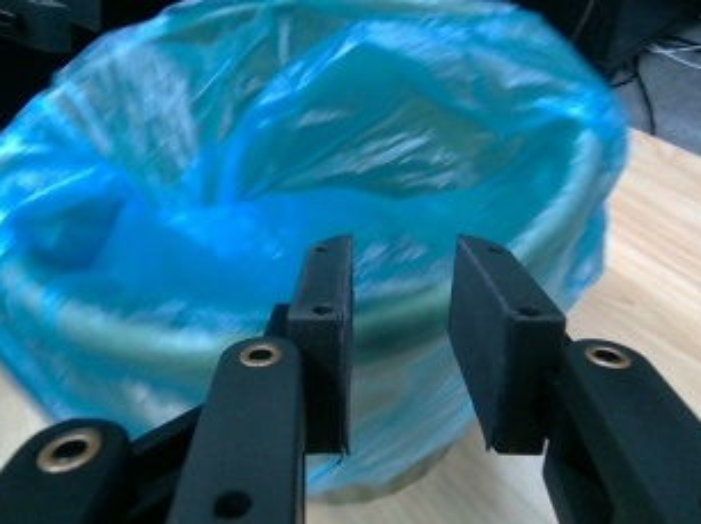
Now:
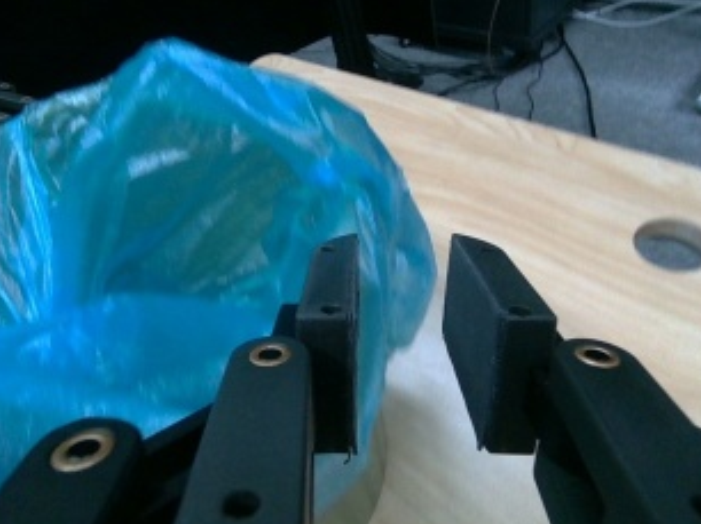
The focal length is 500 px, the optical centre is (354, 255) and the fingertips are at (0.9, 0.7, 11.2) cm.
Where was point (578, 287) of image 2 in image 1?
[668, 281]
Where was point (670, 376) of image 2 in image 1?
out of view
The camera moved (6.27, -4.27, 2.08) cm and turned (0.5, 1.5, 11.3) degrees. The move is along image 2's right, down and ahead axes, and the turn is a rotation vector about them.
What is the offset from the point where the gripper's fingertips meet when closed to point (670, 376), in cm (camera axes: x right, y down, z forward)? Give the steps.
Same point in image 1: out of view, so can't triangulate
Estimated depth ≈ 28.6 cm
Right of the camera = (x - centre x) × depth / focal length = (670 - 354) × 28.6 / 500 = 18.1 cm
Down from the camera = (y - centre y) × depth / focal length = (376 - 255) × 28.6 / 500 = 6.9 cm
From the fingertips = (right, down, depth) - fingertips = (18.1, 6.9, 28.6) - (0.9, 0.7, 11.2) = (17.2, 6.2, 17.4) cm
Between the fingers? no
